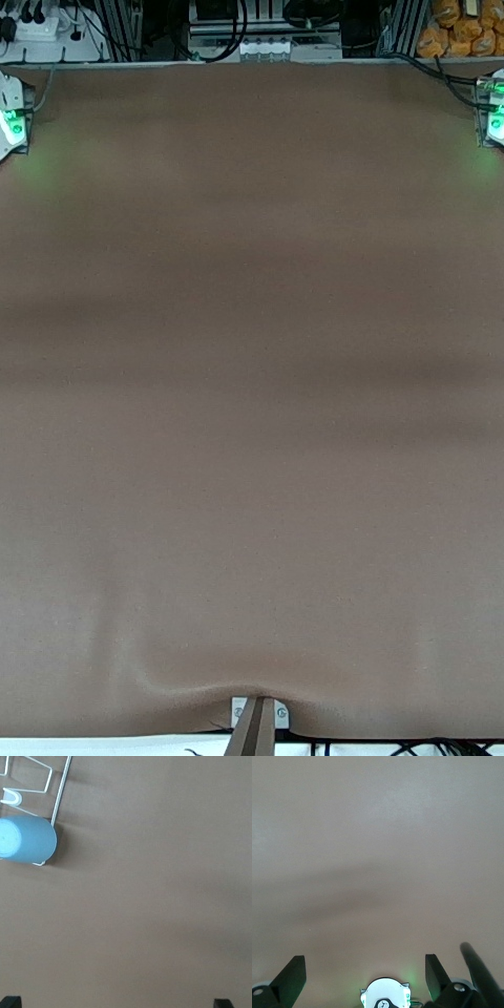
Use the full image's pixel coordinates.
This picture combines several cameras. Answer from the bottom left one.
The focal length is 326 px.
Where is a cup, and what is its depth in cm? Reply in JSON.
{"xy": [21, 840], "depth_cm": 44.2}
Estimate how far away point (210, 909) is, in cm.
60.6
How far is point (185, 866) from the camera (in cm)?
59.2
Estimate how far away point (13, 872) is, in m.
0.607
